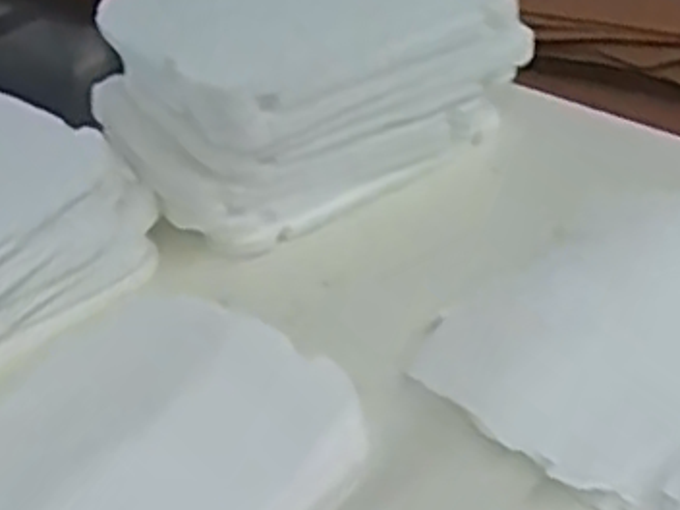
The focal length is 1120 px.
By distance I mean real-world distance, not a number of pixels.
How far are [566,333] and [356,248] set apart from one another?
121 mm

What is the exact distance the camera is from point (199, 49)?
0.53 metres

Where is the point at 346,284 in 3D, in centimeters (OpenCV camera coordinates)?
(0.3, 1.4, 53.7)

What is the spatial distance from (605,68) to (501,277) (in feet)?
1.84

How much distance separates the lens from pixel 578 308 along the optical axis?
505mm

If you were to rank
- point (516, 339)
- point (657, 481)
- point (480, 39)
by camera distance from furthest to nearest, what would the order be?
point (480, 39)
point (516, 339)
point (657, 481)

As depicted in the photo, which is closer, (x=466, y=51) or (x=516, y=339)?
(x=516, y=339)

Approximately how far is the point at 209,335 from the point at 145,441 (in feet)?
0.21

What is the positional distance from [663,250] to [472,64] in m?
0.14

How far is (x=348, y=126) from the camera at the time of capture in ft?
1.83

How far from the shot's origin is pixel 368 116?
1.840 ft

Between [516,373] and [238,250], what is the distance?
0.545ft

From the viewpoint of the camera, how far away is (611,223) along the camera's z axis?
54.8 cm

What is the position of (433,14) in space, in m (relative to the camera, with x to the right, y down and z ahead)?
(0.047, -0.120, 0.555)

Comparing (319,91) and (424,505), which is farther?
(319,91)

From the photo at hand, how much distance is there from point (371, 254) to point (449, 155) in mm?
100

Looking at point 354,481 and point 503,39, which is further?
point 503,39

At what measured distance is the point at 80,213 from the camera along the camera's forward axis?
0.51 metres

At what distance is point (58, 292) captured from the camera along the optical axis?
52.0cm

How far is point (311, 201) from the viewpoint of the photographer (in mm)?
577

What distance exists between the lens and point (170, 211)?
1.829 ft

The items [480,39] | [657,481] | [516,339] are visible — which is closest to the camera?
[657,481]

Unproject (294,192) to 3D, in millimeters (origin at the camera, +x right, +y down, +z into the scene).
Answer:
(-23, -32, 567)
